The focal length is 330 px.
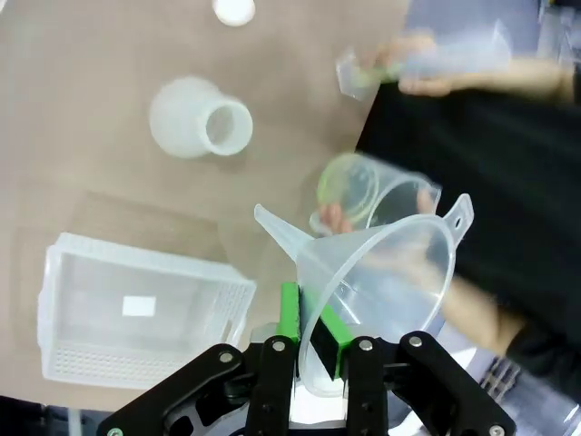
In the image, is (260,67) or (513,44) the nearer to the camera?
(260,67)

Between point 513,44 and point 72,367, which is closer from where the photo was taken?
point 72,367

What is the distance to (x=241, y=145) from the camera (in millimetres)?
284

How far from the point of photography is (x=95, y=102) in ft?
1.099

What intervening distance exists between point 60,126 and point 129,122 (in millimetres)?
92

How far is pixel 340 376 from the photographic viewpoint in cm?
10.6

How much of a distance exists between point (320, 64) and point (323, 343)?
460mm

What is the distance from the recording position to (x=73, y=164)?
1.134 ft

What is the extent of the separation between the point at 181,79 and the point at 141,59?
0.060 m

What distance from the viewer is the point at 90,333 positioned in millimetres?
421

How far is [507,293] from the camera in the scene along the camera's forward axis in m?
0.387

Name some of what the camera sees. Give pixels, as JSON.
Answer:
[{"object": "clear funnel", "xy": [381, 263]}]

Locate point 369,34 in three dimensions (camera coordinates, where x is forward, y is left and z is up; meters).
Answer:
(0.495, -0.133, 0.327)

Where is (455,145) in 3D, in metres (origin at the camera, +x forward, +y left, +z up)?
(0.440, -0.242, 0.115)

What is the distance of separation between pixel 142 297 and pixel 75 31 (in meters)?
0.384

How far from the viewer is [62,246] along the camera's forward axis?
1.031ft

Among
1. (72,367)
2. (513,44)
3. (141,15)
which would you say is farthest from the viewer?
(513,44)

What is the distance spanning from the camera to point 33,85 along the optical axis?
0.282m
